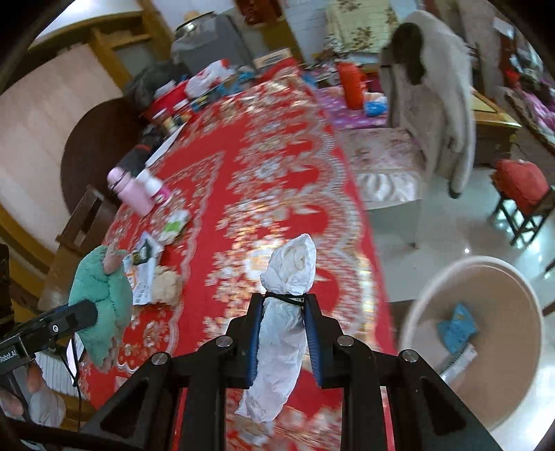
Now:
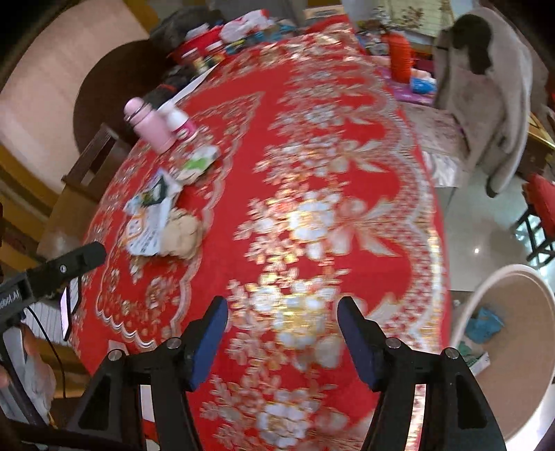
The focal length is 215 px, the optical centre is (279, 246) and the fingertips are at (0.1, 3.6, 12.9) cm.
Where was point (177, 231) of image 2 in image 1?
[162, 283]
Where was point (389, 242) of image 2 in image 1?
[319, 270]
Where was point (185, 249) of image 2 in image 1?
[170, 297]
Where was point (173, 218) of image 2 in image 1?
[158, 274]
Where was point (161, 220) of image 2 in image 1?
[149, 275]
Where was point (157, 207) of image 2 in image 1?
[145, 266]
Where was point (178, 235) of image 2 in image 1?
[163, 286]
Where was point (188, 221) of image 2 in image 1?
[170, 275]
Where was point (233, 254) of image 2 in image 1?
[205, 297]
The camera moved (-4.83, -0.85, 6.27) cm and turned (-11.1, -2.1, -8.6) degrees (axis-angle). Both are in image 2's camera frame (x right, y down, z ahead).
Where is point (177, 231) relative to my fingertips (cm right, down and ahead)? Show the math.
In image 1: (162, 283)
Lens distortion: too large to triangulate
Estimated depth ≈ 23.1 cm
Right of the camera ≈ -11.9 cm
Down from the camera ≈ -1.8 cm
From the fingertips = (right, down, depth) - fingertips = (-11.9, -1.8, 23.1) - (0.1, 3.6, 12.9) = (-12.0, -5.4, 10.2) cm
Between the fingers? no
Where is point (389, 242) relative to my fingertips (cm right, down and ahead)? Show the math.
In image 1: (319, 270)
Lens distortion: too large to triangulate
Estimated depth ≈ 18.5 cm
Right of the camera ≈ 10.5 cm
Down from the camera ≈ -0.4 cm
From the fingertips = (right, down, depth) - fingertips = (10.5, -0.4, 18.5) - (0.1, 3.6, 12.9) = (10.4, -4.0, 5.6) cm
Between the fingers? no
